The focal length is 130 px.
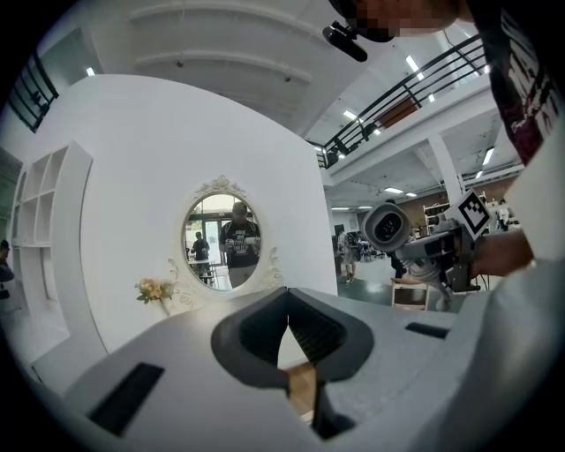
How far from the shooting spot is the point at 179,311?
1.770ft

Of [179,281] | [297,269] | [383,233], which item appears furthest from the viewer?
[297,269]

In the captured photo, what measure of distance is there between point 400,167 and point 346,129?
1.835 m

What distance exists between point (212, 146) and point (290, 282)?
1041 mm

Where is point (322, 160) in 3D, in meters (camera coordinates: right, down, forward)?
(1.157, -1.930, 3.679)

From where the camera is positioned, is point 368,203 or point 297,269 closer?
point 297,269

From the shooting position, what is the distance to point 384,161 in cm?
237.9

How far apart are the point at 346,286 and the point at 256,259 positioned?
2.617m

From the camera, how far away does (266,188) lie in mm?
861

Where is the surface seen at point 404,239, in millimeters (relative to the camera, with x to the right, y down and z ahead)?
(166, 21, 146)

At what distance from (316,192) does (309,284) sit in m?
0.722

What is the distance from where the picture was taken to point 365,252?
523.2 centimetres

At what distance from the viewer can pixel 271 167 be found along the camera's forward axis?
908 millimetres

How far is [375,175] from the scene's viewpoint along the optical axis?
3.197 meters

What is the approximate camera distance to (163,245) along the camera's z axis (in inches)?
21.99

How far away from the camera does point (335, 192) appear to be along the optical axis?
4.368 metres

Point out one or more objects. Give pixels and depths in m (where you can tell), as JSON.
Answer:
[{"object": "hair dryer", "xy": [387, 227], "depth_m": 0.165}, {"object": "oval mirror", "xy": [223, 242]}]

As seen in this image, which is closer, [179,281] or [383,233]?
[383,233]
